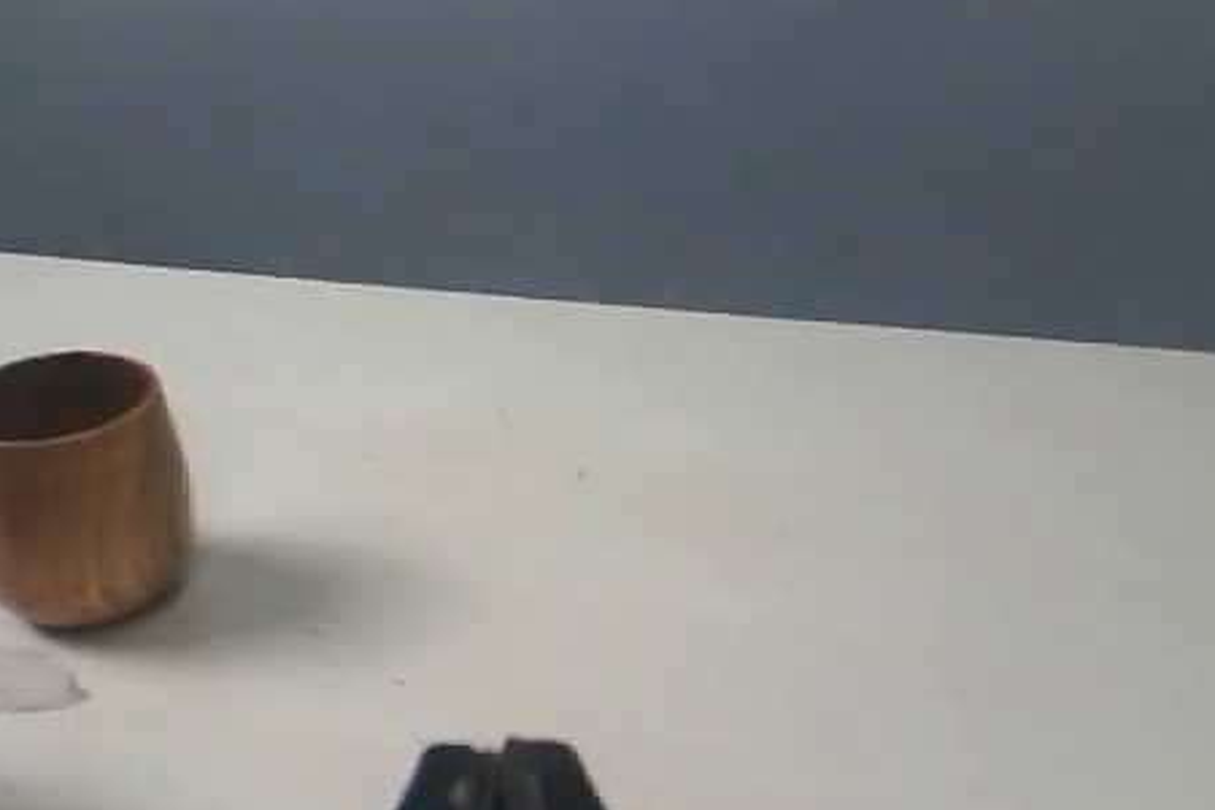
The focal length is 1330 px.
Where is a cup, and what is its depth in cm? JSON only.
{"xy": [71, 487], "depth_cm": 40.8}
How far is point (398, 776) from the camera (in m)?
0.390
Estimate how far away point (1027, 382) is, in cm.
61.3
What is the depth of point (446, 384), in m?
0.610
